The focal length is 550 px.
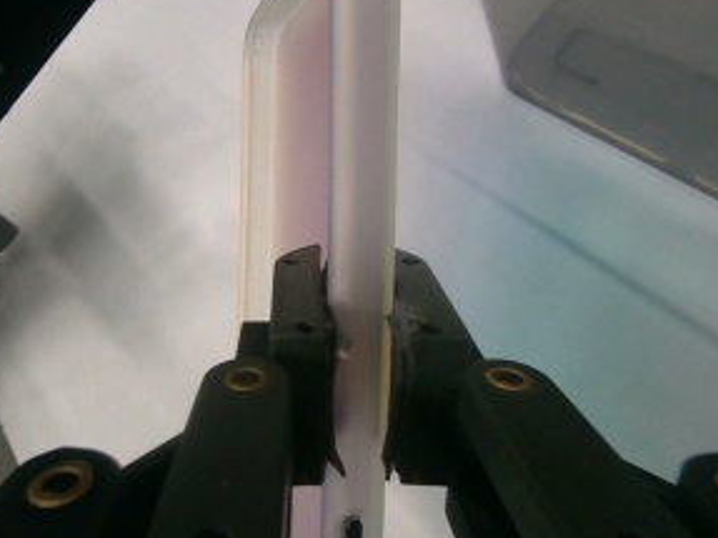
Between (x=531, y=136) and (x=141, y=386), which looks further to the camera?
(x=141, y=386)

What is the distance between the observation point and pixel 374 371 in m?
0.084

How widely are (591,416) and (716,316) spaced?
0.052 metres

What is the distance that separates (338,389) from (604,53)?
0.209m

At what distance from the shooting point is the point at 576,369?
0.204 m

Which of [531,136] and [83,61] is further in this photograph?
[83,61]

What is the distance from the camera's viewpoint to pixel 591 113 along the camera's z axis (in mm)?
227

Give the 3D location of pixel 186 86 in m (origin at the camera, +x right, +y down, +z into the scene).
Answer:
(-0.106, -0.112, 0.321)

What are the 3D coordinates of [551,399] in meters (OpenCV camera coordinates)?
(0.024, 0.016, 0.071)

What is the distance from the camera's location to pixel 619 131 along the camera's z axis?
0.222m

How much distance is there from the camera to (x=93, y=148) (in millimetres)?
337

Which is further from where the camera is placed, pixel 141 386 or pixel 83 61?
pixel 83 61

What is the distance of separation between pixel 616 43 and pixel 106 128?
0.947 ft

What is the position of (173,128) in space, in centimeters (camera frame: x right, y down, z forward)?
(-11.1, -8.4, 31.4)

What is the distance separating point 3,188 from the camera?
14.19 inches

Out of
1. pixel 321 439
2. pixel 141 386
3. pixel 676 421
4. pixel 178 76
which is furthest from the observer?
pixel 178 76

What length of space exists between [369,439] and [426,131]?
0.630 feet

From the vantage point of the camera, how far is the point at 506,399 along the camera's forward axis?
0.071 meters

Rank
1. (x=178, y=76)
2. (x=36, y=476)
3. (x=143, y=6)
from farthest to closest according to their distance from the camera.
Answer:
(x=143, y=6) > (x=178, y=76) > (x=36, y=476)

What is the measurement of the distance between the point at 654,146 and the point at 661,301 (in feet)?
0.193

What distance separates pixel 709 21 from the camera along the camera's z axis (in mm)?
222

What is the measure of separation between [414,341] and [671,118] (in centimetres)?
18.7

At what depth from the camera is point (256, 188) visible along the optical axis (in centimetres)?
18.7
